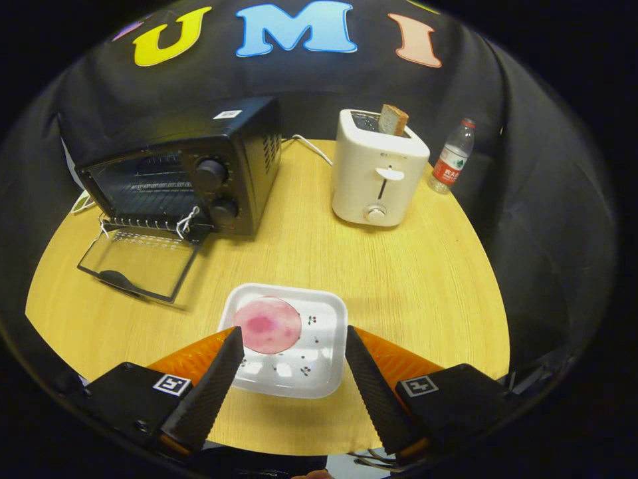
> Tell me if the black toaster oven located at (x=203, y=166) is farther away than pixel (x=253, y=319). (yes/no)
no
> Tell me if the white tray located at (x=329, y=312) is farther away than the round wooden table located at (x=402, y=279). (yes/no)
no
> Tell me if pixel (x=429, y=322) is farther away than pixel (x=349, y=234). (yes/no)
no
